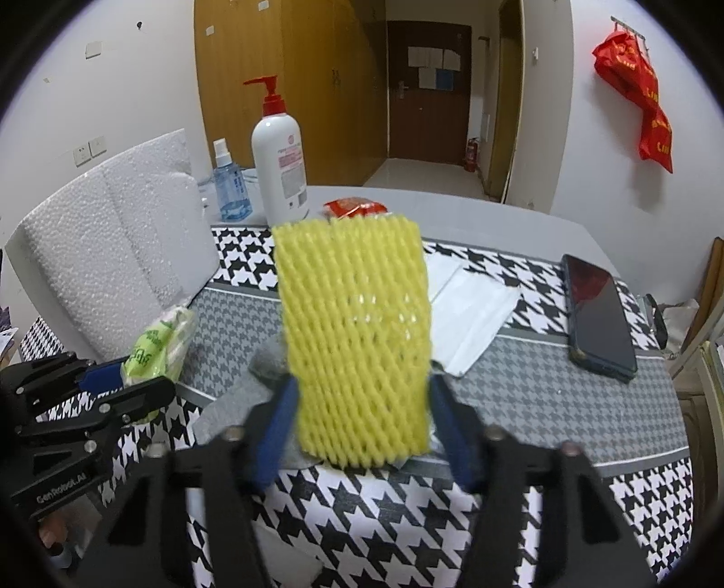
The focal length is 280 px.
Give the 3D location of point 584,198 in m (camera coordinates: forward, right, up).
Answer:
(0.852, 0.975, 0.478)

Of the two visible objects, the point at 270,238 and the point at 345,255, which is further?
the point at 270,238

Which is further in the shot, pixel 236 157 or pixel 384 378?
pixel 236 157

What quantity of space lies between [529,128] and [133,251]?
180.3cm

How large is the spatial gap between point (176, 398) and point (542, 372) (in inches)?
10.64

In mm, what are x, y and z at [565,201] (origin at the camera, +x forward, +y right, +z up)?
(903, 885, 461)

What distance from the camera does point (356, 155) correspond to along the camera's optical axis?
7.202ft

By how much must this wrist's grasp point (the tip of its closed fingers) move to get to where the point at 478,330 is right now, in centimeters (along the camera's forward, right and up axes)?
(6.7, 8.6, 1.9)

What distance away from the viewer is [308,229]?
11.5 cm

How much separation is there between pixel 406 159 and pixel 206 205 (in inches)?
138.47

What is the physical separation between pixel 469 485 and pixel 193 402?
18.0 centimetres

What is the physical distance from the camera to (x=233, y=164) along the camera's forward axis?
33.0 centimetres

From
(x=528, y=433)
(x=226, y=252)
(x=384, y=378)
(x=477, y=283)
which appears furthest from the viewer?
(x=226, y=252)

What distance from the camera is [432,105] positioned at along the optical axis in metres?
2.727

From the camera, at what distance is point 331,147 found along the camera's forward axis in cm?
166.5

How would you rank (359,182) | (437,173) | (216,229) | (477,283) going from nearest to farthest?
(477,283)
(216,229)
(359,182)
(437,173)

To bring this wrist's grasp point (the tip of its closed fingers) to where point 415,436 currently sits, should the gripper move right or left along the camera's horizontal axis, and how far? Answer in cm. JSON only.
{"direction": "right", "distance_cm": 2.2}

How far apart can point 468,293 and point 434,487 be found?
160 millimetres

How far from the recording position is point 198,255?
0.779ft

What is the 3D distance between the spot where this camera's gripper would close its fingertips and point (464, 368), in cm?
7.9

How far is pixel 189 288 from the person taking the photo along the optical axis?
0.756 ft

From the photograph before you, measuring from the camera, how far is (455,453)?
0.245 feet

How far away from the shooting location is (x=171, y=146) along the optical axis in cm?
16.8

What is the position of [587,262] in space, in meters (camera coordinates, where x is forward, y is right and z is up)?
(0.249, 0.270, 0.054)

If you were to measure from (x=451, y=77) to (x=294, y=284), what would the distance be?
148.89 inches

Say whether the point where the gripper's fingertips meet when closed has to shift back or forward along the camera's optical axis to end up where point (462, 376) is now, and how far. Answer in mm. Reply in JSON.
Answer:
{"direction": "forward", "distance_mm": 44}

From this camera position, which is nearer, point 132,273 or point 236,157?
point 132,273
